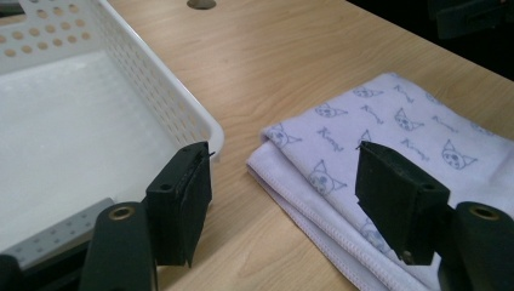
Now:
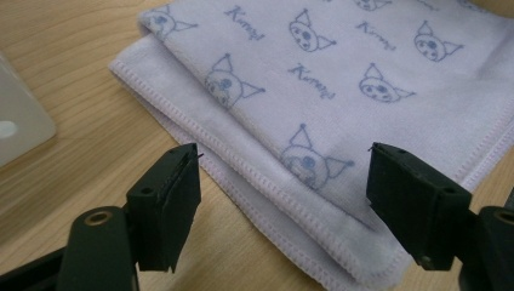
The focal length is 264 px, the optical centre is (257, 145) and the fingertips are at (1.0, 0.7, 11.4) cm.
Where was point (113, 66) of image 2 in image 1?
[250, 161]
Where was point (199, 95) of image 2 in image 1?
[302, 183]
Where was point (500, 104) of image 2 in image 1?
[506, 205]
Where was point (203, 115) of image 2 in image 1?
[305, 197]
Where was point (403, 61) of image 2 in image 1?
[435, 168]
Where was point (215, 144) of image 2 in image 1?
[314, 217]
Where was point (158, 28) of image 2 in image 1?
[278, 140]
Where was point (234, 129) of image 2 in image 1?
[328, 208]
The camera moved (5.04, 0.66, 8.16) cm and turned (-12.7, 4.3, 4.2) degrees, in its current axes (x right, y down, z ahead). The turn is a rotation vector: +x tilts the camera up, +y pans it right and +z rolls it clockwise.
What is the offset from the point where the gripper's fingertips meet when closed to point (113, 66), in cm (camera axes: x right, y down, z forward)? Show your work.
Match in image 1: (250, 161)
Lens distortion: small
With the camera's turn undone = (250, 161) rotated by (12.7, -4.3, -4.2) degrees = (229, 103)
Disparity in x = 229 - 113 = 116 px
Pixels from centre = 229 - 257 = -28 px
Depth = (focal length · move right - pixels from centre · move ahead) / disparity = (264 · 5.04 - (-28) · 8.16) / 116 = (1330.56 - (-228.48)) / 116 = 1559.04 / 116 = 13.4 cm
Right of the camera = (x - centre x) · depth / focal length = (113 - 257) · 13.4 / 264 = -7.3 cm
Down from the camera = (y - centre y) · depth / focal length = (66 - 145) · 13.4 / 264 = -4.0 cm
Offset = (right, down, depth) - fingertips = (-7.3, -4.0, 13.4) - (1.0, 0.7, 11.4) = (-8.3, -4.7, 2.0) cm
Would closing now pinch that exact spot? no
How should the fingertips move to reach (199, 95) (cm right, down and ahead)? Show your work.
Match in image 1: (302, 183)
Lens distortion: small
With the camera's turn undone = (302, 183) rotated by (12.7, -4.3, -4.2) degrees = (282, 121)
Disparity in x = 282 - 199 = 83 px
Pixels from centre = 282 - 257 = 25 px
Depth = (focal length · move right - pixels from centre · move ahead) / disparity = (264 · 5.04 - 25 · 8.16) / 83 = (1330.56 - 204) / 83 = 1126.56 / 83 = 13.6 cm
Right of the camera = (x - centre x) · depth / focal length = (199 - 257) · 13.6 / 264 = -3.0 cm
Down from the camera = (y - centre y) · depth / focal length = (95 - 145) · 13.6 / 264 = -2.6 cm
Offset = (right, down, depth) - fingertips = (-3.0, -2.6, 13.6) - (1.0, 0.7, 11.4) = (-4.0, -3.3, 2.2) cm
Would closing now pinch that exact spot? no
